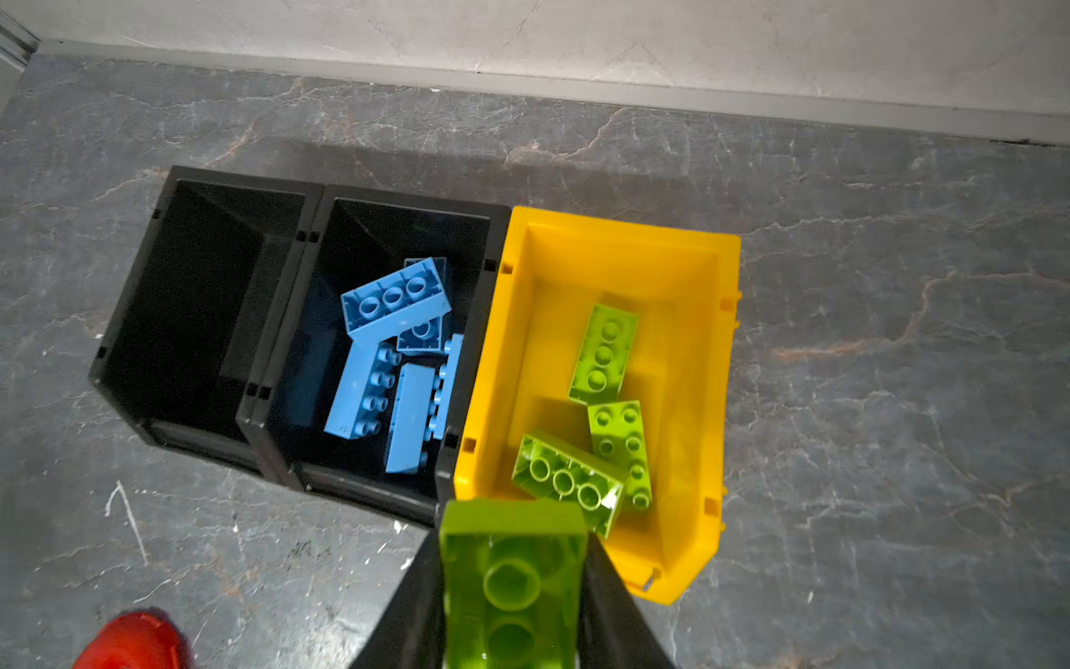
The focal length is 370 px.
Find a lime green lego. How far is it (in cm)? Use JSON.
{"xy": [514, 547], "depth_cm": 7.4}
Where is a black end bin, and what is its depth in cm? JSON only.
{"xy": [187, 342], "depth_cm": 27.6}
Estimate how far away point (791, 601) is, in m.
0.218
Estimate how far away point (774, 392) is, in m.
0.243
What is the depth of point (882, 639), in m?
0.209
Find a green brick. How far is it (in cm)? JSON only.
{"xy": [611, 326], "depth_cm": 25.4}
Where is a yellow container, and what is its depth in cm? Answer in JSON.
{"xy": [574, 261], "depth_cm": 23.2}
